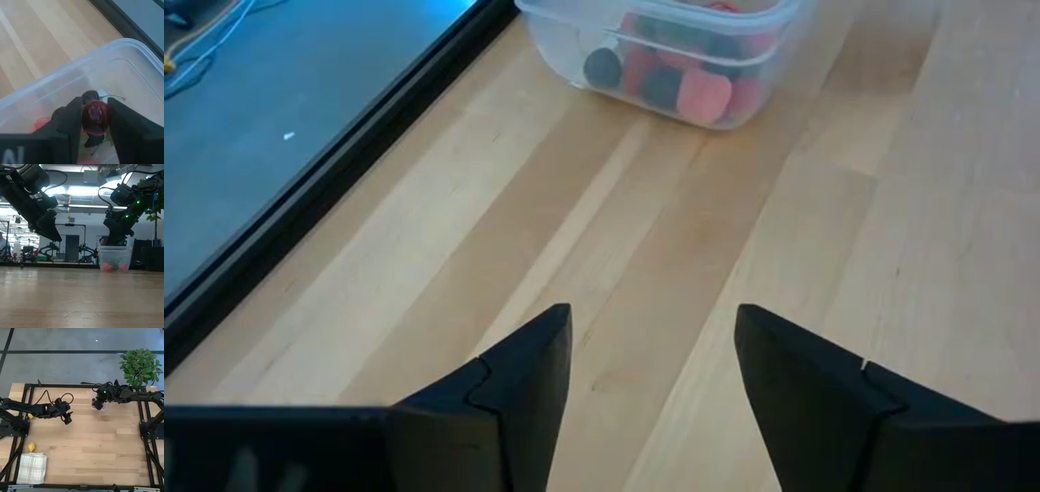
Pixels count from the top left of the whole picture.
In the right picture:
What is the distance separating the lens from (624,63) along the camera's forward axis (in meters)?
0.249

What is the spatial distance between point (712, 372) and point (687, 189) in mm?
105

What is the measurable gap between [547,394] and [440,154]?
249mm

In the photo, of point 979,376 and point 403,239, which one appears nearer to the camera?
point 979,376

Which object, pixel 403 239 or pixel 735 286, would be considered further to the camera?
pixel 403 239

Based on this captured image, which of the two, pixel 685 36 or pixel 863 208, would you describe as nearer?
pixel 685 36

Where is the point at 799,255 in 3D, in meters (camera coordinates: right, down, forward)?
(0.098, 0.003, 0.224)

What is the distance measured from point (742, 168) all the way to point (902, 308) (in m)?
0.108

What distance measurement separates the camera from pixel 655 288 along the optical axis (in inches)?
8.86

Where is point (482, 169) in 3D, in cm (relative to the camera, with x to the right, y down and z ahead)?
(-7.9, -5.1, 28.3)

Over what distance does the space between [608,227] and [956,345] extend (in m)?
0.171

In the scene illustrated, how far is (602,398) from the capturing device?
0.659ft

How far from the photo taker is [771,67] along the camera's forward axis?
231 millimetres

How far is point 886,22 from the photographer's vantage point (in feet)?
0.987

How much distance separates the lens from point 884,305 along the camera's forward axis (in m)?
0.205

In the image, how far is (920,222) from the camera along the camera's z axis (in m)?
0.224

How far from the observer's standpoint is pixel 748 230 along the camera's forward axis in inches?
9.26
